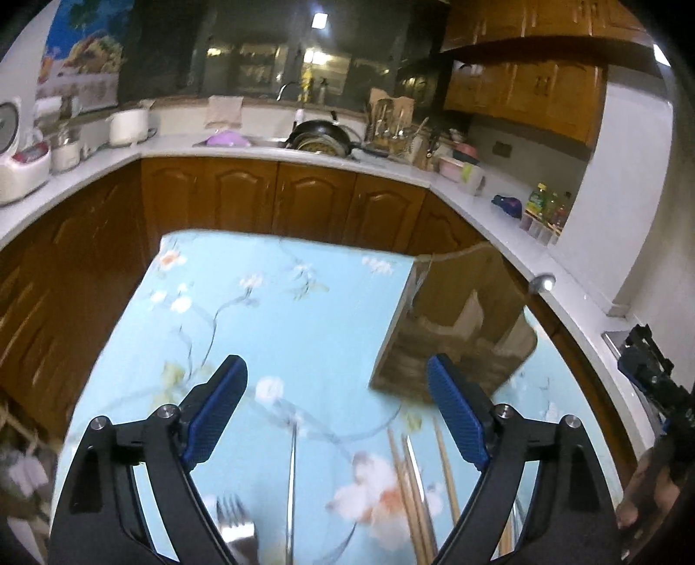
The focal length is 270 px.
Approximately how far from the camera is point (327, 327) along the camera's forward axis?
0.361 meters

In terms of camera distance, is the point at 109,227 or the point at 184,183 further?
the point at 184,183

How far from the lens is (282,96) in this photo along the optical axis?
1.337 m

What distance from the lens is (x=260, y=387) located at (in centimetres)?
26.5

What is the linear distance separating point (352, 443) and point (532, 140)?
164.2cm

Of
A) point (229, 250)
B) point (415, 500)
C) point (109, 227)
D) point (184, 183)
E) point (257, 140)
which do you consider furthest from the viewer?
point (257, 140)

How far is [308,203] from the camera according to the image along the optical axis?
47.16 inches

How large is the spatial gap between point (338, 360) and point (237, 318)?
14.3 centimetres

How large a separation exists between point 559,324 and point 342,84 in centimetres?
175.5

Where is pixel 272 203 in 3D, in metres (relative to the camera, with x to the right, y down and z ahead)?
(-0.288, -0.380, 1.179)

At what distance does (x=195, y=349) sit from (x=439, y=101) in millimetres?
2045

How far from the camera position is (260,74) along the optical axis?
1301 millimetres

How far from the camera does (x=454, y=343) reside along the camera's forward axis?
226 mm

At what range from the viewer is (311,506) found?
0.570 ft

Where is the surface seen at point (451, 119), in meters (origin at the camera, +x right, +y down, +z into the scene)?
(0.852, -1.213, 1.550)

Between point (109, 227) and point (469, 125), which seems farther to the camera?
point (469, 125)

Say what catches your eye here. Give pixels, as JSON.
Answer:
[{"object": "fork", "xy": [236, 526]}]

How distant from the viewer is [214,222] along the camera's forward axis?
1.199 m
